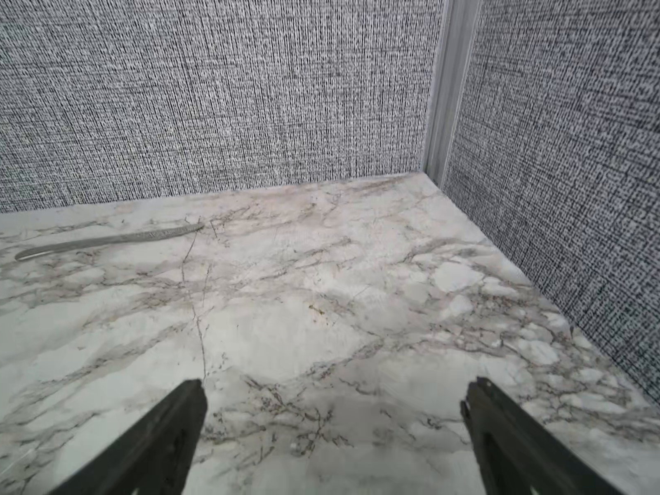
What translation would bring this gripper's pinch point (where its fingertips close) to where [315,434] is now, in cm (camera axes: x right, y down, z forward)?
(-1.2, 7.3, 10.0)

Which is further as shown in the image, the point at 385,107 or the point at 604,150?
the point at 385,107

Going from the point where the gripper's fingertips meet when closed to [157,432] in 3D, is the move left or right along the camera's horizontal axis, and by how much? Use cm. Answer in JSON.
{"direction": "left", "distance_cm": 5.0}

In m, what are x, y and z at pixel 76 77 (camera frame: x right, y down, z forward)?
(-0.365, -0.229, 0.400)

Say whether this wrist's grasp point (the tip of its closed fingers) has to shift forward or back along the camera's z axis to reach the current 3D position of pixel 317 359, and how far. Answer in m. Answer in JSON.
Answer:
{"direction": "forward", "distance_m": 0.144}

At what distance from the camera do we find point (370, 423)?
0.199 m

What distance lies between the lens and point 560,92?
0.297 meters

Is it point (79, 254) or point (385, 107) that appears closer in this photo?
point (79, 254)

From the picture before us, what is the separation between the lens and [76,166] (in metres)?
0.458

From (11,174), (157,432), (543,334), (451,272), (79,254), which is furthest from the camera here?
(11,174)

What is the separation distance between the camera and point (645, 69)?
0.739 feet

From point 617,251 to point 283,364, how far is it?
1.060 ft

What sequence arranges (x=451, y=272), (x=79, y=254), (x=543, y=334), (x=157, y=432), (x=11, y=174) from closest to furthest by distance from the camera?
(x=157, y=432)
(x=543, y=334)
(x=451, y=272)
(x=79, y=254)
(x=11, y=174)

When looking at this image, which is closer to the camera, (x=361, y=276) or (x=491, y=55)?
(x=361, y=276)

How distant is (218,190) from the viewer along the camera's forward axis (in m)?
0.504

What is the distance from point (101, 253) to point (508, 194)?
555 millimetres

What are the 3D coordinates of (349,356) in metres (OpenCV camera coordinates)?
(0.017, 0.087, 0.240)

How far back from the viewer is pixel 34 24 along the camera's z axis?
0.366 metres

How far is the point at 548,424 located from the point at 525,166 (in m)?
0.283

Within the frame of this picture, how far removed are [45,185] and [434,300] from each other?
0.623 m

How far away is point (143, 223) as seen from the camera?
0.422 m

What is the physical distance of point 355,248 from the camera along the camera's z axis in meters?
0.354

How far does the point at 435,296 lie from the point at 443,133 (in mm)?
332

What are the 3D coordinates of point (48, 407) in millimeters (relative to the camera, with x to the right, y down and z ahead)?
(-217, 115, 220)

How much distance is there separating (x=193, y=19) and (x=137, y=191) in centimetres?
27.1

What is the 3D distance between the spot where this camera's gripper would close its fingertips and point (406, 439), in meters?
0.129

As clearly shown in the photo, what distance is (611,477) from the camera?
0.168 meters
